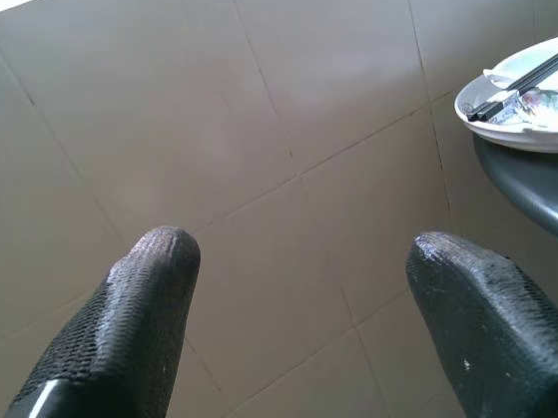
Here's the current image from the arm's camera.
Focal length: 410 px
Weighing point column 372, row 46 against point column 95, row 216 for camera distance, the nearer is point column 95, row 216.
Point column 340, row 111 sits 18.2 inches from the camera.
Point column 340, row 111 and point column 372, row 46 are 3.2 inches apart.
